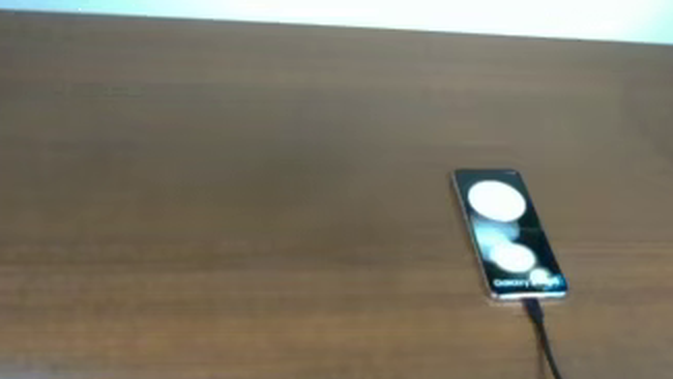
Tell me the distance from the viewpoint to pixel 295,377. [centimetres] 48.3 cm
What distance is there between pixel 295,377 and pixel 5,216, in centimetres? 28.4 cm
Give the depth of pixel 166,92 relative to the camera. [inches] 29.1 in
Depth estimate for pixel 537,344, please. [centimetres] 51.8 cm
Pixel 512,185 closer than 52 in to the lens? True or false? true
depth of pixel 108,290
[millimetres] 532 mm
